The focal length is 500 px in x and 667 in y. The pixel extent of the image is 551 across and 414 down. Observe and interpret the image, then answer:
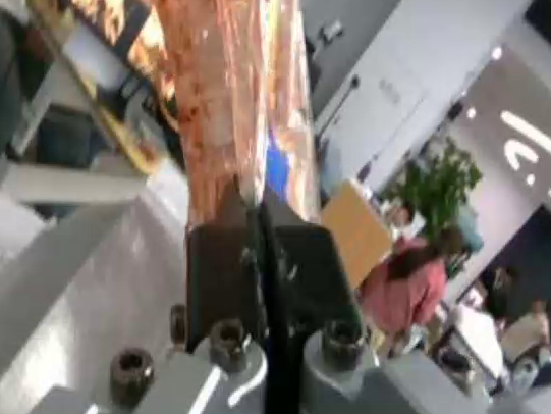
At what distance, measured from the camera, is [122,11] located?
52.37 inches

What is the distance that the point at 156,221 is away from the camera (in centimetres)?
36.2

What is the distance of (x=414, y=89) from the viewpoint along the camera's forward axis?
204.57 inches

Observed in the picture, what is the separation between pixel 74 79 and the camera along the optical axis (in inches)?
52.56

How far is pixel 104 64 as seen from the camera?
4.546 ft

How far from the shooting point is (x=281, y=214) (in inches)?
5.03
